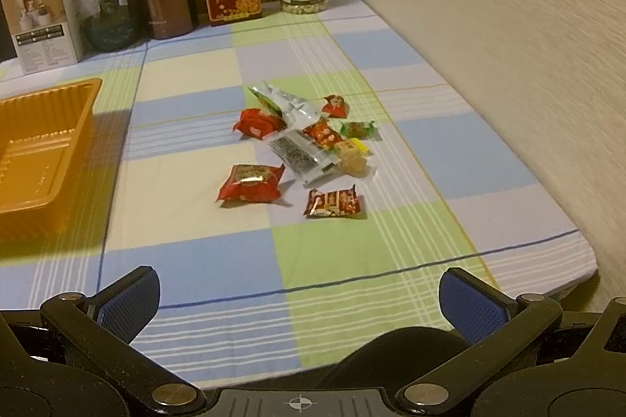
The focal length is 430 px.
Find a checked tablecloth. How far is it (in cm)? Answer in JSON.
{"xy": [198, 265], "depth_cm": 38.2}
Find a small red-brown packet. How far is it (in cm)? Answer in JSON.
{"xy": [334, 203], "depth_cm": 41.5}
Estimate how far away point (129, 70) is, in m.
0.719
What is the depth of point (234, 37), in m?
0.783
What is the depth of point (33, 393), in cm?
5.0
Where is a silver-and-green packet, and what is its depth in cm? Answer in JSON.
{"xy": [284, 104], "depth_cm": 54.4}
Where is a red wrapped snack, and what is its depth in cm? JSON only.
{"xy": [252, 182], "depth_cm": 42.6}
